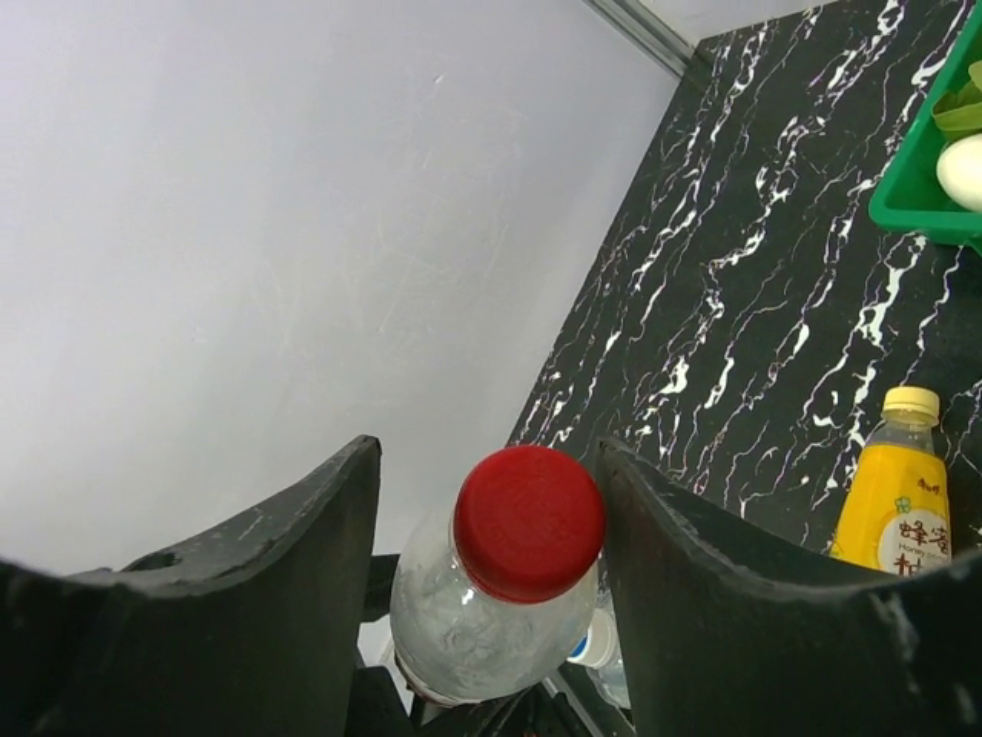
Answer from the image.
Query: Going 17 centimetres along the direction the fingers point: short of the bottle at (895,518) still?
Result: no
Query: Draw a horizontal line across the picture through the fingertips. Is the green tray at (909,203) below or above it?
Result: In the picture, the green tray at (909,203) is above the fingertips.
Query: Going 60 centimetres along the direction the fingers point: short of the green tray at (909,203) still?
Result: no
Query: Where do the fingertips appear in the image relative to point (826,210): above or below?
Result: The fingertips appear below point (826,210) in the image.
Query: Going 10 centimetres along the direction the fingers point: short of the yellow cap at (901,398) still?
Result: yes
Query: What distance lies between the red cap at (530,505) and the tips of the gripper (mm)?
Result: Distance is 31 millimetres.
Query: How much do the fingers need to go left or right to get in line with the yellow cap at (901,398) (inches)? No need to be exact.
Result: Roughly 11 inches right.
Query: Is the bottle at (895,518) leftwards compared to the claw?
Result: no
